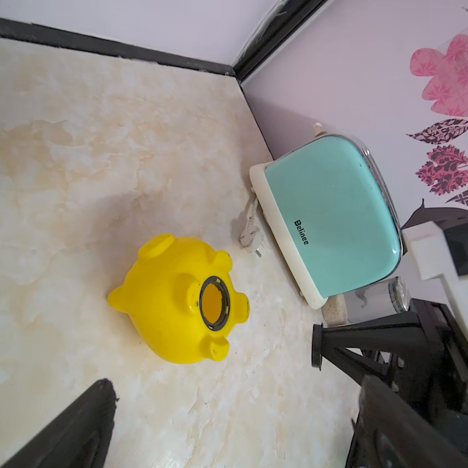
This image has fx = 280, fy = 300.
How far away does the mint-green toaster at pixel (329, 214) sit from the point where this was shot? Approximately 18.4 in
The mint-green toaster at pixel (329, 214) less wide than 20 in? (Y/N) Y
